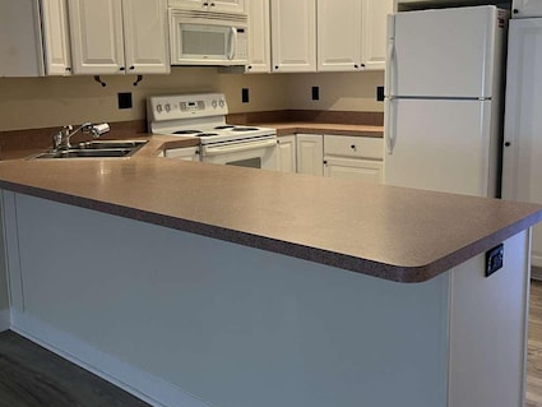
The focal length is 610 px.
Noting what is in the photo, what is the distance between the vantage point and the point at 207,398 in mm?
2167

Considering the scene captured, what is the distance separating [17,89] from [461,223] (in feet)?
9.50

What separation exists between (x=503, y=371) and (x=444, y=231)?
56 cm

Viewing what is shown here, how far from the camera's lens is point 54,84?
12.4 feet

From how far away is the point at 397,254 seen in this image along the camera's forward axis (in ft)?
4.45

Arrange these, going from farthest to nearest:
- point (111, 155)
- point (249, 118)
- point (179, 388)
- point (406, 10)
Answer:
1. point (249, 118)
2. point (406, 10)
3. point (111, 155)
4. point (179, 388)

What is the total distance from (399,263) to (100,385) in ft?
5.52

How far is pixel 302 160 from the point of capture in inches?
181

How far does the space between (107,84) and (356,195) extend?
2.54 meters

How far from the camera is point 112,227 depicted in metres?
2.41

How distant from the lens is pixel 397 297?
156 cm

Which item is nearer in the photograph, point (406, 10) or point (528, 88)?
point (528, 88)

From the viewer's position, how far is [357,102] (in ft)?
15.8

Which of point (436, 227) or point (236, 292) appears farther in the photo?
point (236, 292)

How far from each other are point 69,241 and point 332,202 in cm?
128

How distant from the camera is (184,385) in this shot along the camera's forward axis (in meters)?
2.25

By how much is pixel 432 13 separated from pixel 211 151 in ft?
5.31

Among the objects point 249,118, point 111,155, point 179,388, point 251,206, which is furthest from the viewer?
point 249,118

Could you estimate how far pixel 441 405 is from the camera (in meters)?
1.51

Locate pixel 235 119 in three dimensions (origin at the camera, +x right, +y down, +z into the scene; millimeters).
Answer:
(-285, -677, 4858)

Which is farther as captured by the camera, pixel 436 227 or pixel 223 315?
pixel 223 315

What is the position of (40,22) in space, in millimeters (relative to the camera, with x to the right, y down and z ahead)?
(-1201, -945, 3177)

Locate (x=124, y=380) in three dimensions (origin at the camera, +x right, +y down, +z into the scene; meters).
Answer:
(-0.58, 0.70, 2.50)
